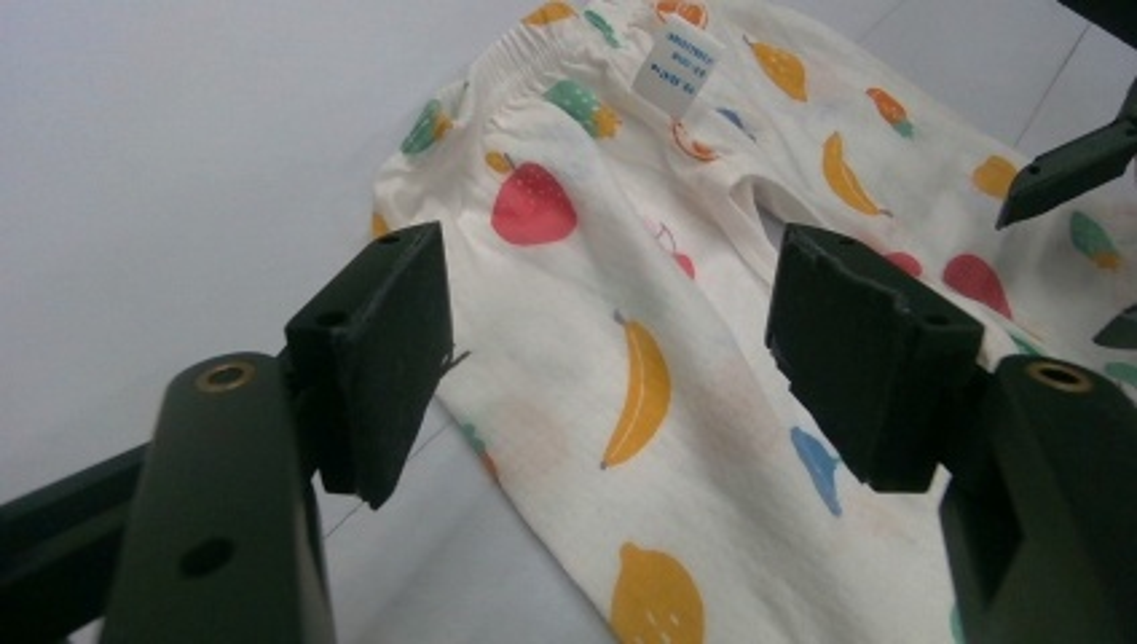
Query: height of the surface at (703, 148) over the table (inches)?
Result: approximately 0.8 inches
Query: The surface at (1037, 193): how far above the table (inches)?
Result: approximately 1.7 inches
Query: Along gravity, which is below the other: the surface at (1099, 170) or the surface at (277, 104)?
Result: the surface at (277, 104)
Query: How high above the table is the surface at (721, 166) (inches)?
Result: approximately 0.8 inches
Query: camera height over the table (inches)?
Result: approximately 6.1 inches
